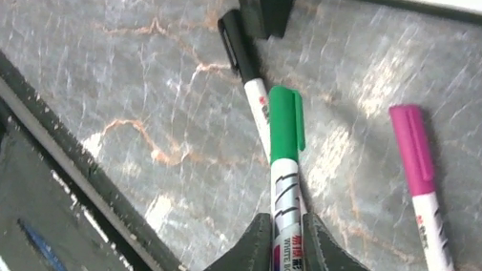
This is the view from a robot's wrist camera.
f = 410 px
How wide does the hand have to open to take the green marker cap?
0.012 m

